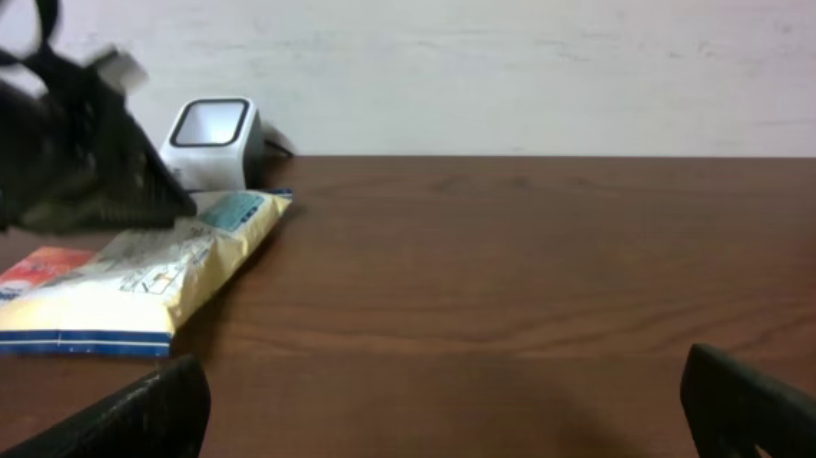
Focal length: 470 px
measured fingertip distance to the red-orange packet (inches) = 15.7
fingertip-to-long white snack bag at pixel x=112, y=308 distance (inches) = 11.8
